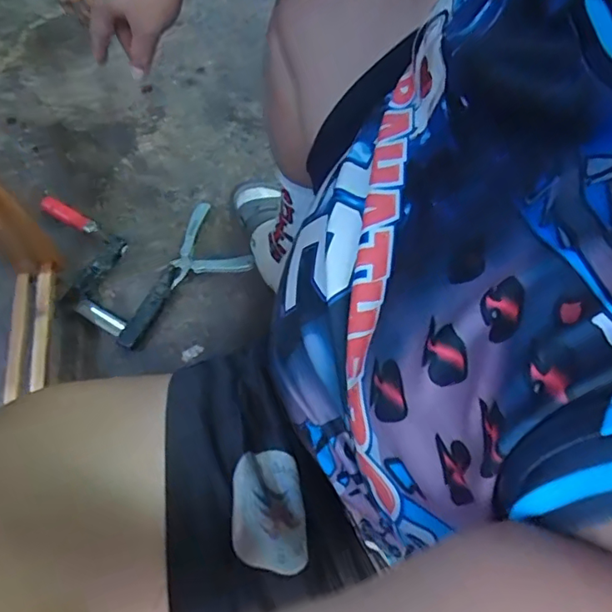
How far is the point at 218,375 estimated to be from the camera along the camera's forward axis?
0.419 meters

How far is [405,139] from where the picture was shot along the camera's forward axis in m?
0.314

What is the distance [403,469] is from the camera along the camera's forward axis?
22.4 centimetres

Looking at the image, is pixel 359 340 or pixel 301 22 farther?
pixel 301 22

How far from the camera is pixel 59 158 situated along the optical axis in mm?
982

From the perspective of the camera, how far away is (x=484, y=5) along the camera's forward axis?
0.260 metres

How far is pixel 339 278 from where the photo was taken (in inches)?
12.10

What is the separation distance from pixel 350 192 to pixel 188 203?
68.2 cm

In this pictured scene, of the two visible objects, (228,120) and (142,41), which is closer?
(142,41)

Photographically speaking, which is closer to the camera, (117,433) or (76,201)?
(117,433)

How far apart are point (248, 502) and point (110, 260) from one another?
66.7 centimetres

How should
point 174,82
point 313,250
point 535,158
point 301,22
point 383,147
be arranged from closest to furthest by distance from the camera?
point 535,158 → point 383,147 → point 313,250 → point 301,22 → point 174,82

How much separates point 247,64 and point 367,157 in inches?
33.89

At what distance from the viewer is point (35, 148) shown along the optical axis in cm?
97.7

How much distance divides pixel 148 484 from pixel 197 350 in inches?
20.56

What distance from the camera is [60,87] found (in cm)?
102.7

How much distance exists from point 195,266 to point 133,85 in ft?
1.342

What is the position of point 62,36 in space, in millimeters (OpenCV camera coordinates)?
(-488, -541, 1100)

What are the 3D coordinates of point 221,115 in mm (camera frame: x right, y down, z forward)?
(-159, -359, 1032)

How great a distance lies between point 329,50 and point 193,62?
61.8cm

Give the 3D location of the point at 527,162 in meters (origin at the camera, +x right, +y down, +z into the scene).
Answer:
(0.082, -0.053, 0.203)

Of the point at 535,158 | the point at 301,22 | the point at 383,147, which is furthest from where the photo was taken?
the point at 301,22

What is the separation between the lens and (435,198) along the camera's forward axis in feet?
0.856
